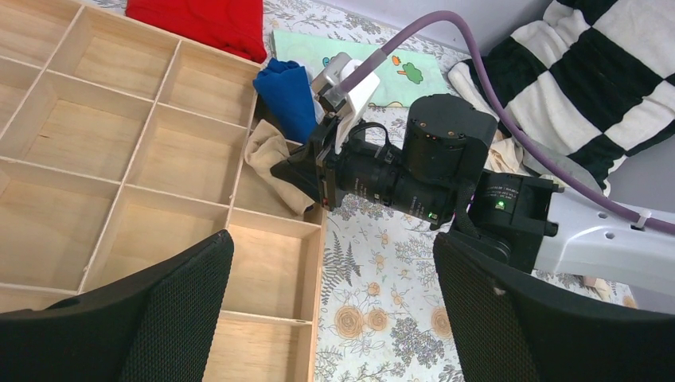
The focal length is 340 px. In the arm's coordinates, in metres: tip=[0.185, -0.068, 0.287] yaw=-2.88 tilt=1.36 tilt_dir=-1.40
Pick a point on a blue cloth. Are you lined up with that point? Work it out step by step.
Blue cloth: pixel (282, 81)
Going straight down, the gripper lands at: (249, 310)
Offset right in the picture ~ 0.003 m
Offset up in the picture ~ 0.274 m
Picture right, in the arm's axes = (cos(yaw), sin(yaw)) = (cos(-2.88), sin(-2.88)) = (-0.966, -0.259)
Picture up, in the arm's axes = (-sin(yaw), cos(yaw)) = (0.259, -0.966)
Move = offset right * picture right + offset up * picture up = 0.003 * (-0.966, -0.259) + 0.274 * (0.259, -0.966) = (0.068, -0.265) m
Target = tip + move = (0.185, -0.068) + (0.068, -0.265) = (0.253, -0.333) m
Distance to move = sqrt(0.068**2 + (-0.265)**2) = 0.274 m
Lined up (within 0.02 m)? 0.274 >= 0.02, so no
